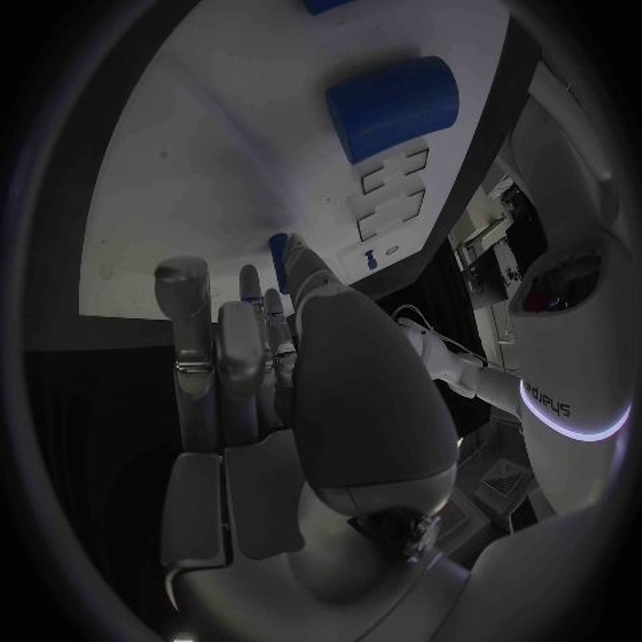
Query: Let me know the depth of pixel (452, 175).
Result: ~14.2 cm
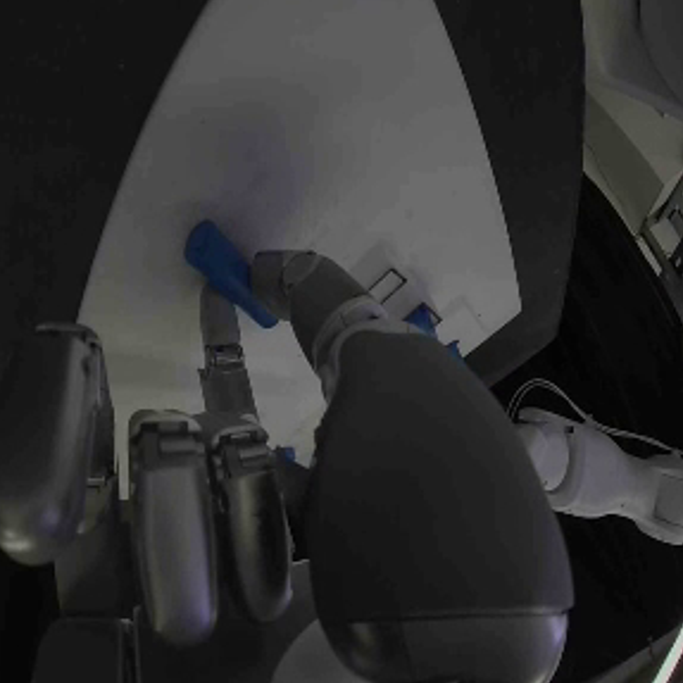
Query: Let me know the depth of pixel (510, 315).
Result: ~35.7 cm
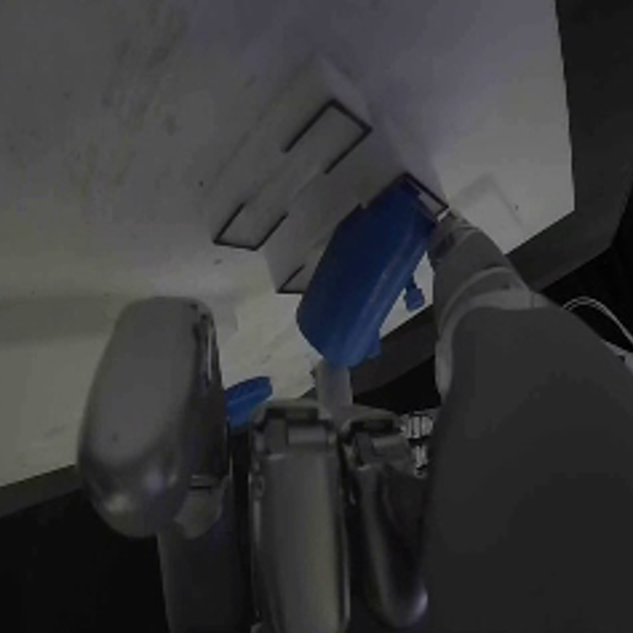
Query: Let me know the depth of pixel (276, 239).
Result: ~13.3 cm
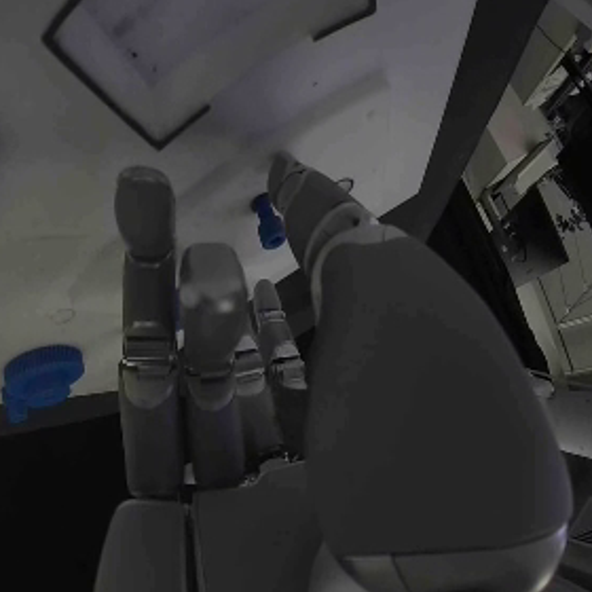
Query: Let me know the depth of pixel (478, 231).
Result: ~117.6 cm
